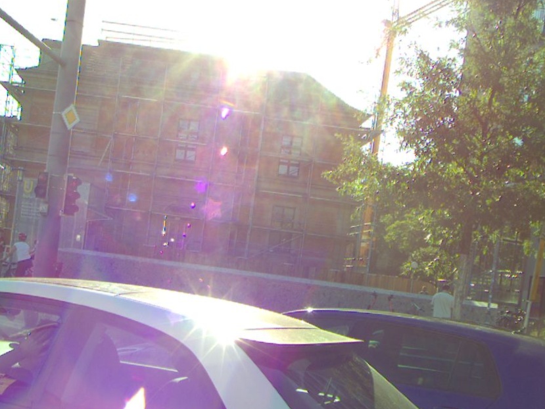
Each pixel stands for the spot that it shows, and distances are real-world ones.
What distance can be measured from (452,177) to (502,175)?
2.04 feet

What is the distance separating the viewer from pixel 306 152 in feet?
127

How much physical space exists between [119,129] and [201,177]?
5.65m

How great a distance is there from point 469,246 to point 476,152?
1.32 m

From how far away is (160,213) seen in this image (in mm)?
35884

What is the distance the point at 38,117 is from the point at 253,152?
12.8 m

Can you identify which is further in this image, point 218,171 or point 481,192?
point 218,171

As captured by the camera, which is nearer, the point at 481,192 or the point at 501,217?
the point at 501,217

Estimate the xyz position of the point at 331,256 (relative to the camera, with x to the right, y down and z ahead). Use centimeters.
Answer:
(334, 299, 3908)

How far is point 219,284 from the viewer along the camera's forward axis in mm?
20441

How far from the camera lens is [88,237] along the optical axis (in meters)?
29.5

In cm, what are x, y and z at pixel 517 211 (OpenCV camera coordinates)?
(317, 12, 921)

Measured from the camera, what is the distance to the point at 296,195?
3783 cm

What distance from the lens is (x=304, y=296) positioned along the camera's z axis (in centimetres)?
2043

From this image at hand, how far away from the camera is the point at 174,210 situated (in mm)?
43231

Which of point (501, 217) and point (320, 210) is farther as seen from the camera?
point (320, 210)

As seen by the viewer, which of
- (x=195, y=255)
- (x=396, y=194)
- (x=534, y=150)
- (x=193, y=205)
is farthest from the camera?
(x=193, y=205)

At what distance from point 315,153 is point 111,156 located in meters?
11.9

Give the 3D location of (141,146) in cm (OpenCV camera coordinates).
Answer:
(-760, -322, 3715)

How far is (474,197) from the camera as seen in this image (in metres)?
9.71

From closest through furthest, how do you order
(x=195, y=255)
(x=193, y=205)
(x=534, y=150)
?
(x=534, y=150)
(x=195, y=255)
(x=193, y=205)

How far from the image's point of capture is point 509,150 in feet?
31.0

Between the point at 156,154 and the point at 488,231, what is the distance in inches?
1116
